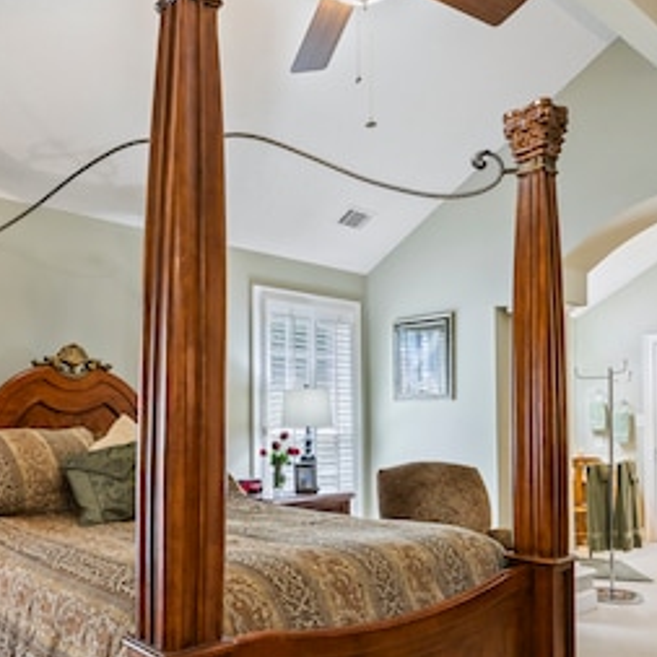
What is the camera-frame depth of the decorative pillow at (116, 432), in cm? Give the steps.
Opposite edges: (90, 444), (139, 436)
Actual size across the line of sight ≈ 27.6 cm
Size in pixels = √((139 - 90)² + (444 - 436)²) = 50 px
Focal length ≈ 680 px
Distance from the camera = focal length · actual size / size in pixels = 680 · 27.6 / 50 = 375.4 cm
